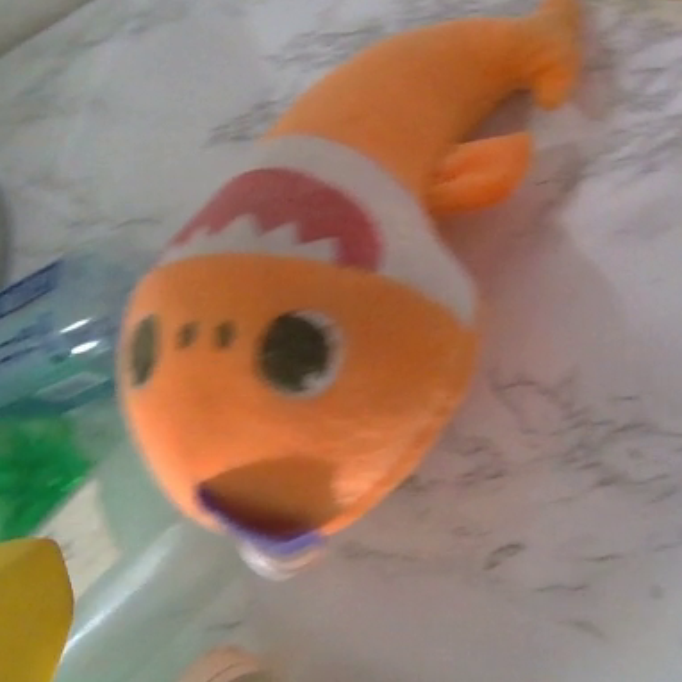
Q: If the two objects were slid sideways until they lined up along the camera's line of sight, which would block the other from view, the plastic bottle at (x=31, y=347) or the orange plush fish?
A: The orange plush fish
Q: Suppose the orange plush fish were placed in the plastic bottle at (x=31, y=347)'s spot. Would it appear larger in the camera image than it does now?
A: No
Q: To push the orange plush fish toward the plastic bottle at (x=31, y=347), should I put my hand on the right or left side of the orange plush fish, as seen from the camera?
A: Right
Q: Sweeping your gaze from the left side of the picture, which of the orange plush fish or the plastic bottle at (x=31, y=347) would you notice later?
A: The orange plush fish
